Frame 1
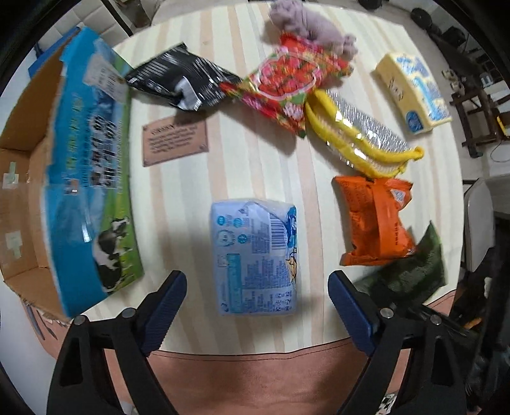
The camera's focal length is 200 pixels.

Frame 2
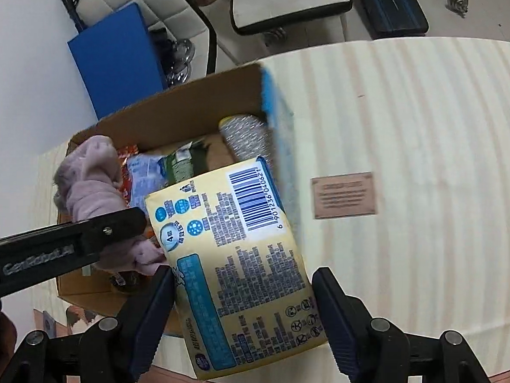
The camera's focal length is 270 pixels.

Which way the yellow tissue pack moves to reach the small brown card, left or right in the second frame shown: right.
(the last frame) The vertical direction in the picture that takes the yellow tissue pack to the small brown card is up.
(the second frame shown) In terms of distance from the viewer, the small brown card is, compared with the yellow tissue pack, farther.
